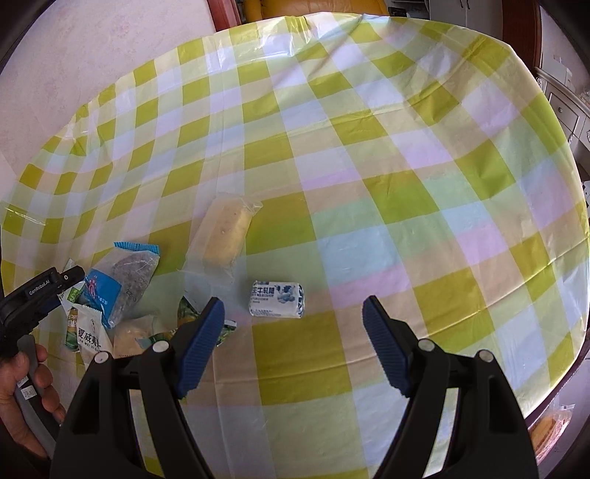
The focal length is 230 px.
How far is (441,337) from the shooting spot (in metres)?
0.117

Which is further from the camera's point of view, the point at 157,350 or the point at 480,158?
the point at 480,158

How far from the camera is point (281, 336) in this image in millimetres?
138

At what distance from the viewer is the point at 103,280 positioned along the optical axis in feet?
0.436

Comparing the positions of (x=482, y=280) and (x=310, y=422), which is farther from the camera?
(x=482, y=280)

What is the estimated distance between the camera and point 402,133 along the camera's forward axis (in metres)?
0.220

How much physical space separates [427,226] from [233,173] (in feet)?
0.667

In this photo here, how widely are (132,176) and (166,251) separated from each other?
0.696 feet

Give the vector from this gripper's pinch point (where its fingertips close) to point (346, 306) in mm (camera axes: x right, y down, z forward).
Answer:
(33, 5, 14)

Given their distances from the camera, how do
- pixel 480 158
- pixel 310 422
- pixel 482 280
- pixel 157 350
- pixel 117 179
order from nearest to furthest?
pixel 157 350
pixel 310 422
pixel 482 280
pixel 480 158
pixel 117 179

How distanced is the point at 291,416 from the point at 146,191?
31.0 cm

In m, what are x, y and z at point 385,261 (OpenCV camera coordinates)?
(0.066, 0.014, 0.155)

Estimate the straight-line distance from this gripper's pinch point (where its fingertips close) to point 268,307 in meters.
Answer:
0.018

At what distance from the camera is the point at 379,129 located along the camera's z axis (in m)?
0.230

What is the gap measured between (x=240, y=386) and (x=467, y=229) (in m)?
0.213

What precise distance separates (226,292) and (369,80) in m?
0.333

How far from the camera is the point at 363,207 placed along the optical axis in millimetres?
184

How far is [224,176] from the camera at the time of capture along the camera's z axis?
0.786ft

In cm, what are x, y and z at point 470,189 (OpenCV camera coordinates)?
(17.6, -5.3, 17.2)

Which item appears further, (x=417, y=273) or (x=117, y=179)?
(x=117, y=179)

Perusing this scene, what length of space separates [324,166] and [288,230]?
0.276 ft

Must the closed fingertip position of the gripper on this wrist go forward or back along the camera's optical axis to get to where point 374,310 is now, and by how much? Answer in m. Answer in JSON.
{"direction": "back", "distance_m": 0.032}

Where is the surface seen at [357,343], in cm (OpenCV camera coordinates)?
(4.0, 6.3, 12.8)

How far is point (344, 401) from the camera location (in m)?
0.109

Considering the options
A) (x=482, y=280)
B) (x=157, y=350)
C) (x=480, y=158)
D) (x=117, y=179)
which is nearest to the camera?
(x=157, y=350)

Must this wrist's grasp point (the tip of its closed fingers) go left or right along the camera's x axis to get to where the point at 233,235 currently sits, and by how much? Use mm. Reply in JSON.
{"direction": "left", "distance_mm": 48}

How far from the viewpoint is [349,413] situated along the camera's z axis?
0.104 m
